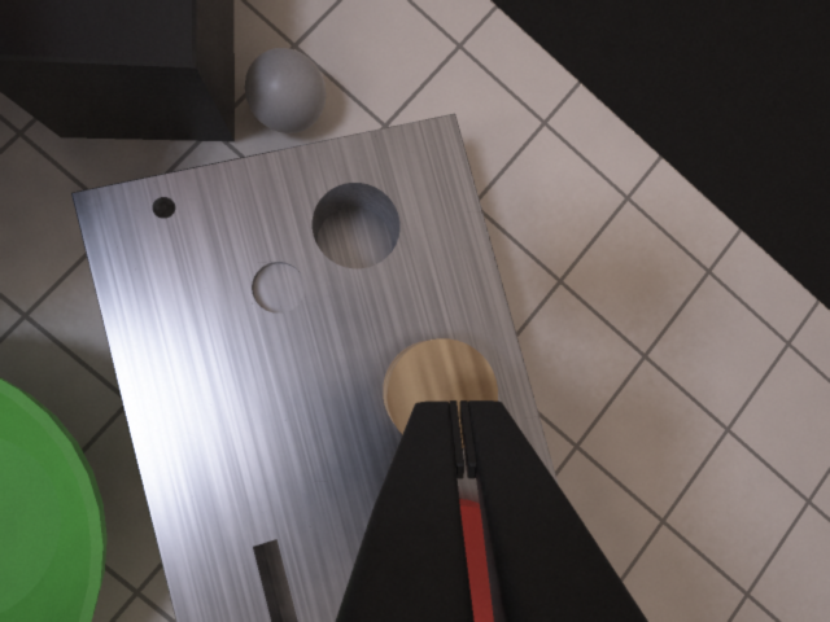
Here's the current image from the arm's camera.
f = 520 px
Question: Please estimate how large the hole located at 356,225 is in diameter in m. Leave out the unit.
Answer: 0.028

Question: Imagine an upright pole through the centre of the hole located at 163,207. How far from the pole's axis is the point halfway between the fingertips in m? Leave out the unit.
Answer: 0.097

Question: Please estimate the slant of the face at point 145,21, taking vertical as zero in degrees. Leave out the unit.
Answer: 90

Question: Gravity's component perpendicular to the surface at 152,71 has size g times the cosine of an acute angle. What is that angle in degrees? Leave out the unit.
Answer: 89

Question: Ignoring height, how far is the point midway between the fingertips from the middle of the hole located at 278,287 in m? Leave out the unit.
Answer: 0.055

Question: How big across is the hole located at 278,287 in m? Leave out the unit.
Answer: 0.016

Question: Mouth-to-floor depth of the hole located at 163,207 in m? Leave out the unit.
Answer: 0.010

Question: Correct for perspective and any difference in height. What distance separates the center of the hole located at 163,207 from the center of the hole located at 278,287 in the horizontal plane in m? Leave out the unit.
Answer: 0.041

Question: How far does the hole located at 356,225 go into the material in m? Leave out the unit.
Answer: 0.029

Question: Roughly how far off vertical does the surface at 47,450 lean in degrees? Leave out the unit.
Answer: 49

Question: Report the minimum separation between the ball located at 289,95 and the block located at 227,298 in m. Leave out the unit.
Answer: 0.013

